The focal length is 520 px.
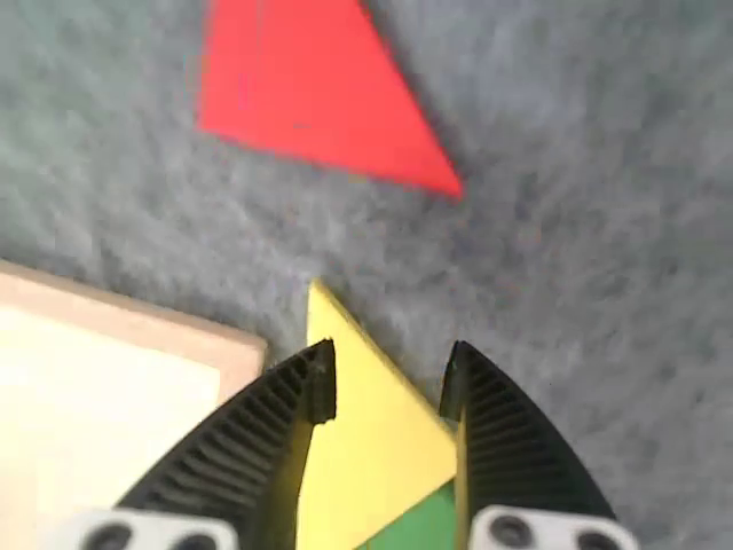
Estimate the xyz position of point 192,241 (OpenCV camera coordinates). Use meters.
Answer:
(-0.046, -0.008, 0.142)

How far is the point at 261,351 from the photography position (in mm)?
145

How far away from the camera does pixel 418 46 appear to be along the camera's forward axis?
126 mm

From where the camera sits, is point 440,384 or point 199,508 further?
point 440,384

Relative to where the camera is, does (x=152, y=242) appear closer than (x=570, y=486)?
No

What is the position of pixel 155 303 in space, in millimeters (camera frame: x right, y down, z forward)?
(-58, 10, 148)

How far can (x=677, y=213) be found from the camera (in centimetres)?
13.4

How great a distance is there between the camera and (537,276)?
0.461 feet

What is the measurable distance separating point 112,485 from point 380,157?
129 mm

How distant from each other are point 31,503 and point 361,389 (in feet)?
0.377

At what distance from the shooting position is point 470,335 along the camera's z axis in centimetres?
14.6

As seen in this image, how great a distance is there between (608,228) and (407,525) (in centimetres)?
10.6

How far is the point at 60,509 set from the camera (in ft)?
0.544

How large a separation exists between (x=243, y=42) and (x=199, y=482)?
99 mm

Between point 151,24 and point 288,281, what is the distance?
72mm

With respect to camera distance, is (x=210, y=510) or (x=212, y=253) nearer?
(x=210, y=510)

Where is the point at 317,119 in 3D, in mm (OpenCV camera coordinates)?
(-11, -38, 131)

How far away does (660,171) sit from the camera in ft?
0.431

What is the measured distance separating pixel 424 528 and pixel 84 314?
0.119 m

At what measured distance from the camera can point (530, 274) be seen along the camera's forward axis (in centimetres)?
14.0

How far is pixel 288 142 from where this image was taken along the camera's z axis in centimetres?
13.3
